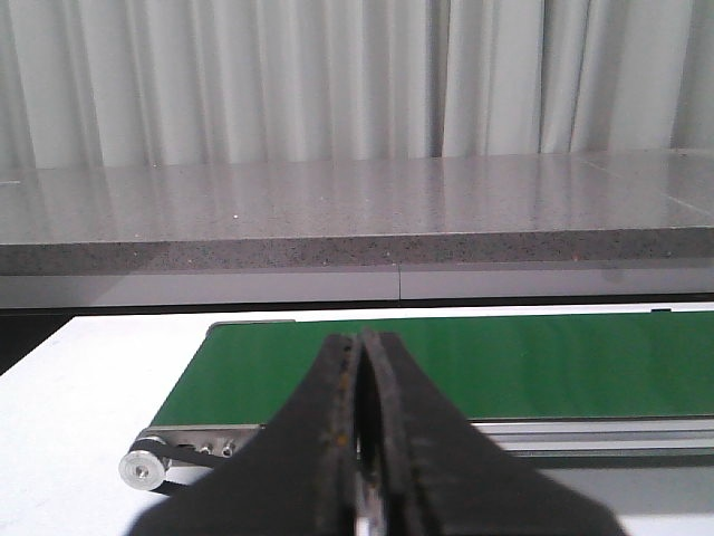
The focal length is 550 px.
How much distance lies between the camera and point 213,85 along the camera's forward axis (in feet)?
3.98

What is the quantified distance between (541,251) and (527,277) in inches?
1.52

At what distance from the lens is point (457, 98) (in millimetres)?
1208

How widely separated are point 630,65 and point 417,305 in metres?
0.86

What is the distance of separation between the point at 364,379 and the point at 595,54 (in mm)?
1236

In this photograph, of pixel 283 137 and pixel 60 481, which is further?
pixel 283 137

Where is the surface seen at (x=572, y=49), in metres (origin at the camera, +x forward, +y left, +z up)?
(1.156, -0.451, 0.405)

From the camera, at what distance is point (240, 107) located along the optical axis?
1.22m

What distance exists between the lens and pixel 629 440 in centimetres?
34.1

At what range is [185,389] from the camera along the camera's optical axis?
398 millimetres

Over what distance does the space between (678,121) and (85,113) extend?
1326 millimetres

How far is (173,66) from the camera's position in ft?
3.91

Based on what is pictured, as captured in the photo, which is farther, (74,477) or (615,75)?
(615,75)

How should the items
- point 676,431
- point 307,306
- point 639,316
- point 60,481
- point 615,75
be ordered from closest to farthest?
1. point 676,431
2. point 60,481
3. point 639,316
4. point 307,306
5. point 615,75

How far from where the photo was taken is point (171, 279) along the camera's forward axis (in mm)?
693

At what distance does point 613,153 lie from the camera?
46.74 inches

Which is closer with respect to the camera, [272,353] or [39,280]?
[272,353]

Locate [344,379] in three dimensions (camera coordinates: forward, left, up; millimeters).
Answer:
(96, 2, -24)

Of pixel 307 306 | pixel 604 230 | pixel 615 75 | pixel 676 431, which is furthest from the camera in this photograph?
pixel 615 75

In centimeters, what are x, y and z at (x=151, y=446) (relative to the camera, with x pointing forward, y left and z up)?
(33.1, 12.4, -12.2)

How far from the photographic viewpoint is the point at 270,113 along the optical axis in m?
1.24

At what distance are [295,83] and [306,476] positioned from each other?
3.905 feet

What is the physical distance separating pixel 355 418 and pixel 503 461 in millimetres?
29
